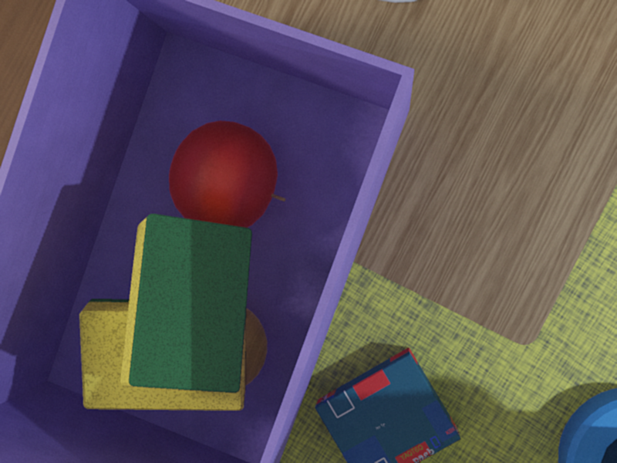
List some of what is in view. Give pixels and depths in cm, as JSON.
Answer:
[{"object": "sponge", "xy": [187, 305], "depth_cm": 46.3}, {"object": "box", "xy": [388, 414], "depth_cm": 55.6}]

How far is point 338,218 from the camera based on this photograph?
22.83 inches

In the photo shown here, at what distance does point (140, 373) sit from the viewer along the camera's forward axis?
445 millimetres

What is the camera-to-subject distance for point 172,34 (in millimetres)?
590

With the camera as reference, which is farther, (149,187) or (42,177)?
(149,187)

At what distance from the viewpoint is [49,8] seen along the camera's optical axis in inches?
55.21

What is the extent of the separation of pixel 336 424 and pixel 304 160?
197 mm

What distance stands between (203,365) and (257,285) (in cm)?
13.6

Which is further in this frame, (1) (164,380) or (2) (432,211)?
(2) (432,211)

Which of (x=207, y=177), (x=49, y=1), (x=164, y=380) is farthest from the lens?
(x=49, y=1)

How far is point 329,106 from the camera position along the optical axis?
57.8cm

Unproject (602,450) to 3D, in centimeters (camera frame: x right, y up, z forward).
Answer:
(20.4, -15.2, 53.3)

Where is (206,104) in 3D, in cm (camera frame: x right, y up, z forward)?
(-7.8, 9.7, 58.9)

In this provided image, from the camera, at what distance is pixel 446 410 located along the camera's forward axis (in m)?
0.570

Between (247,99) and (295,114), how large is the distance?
0.128ft

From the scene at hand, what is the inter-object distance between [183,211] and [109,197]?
0.325 ft

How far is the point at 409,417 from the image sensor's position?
55.4cm

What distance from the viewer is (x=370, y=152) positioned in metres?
0.576
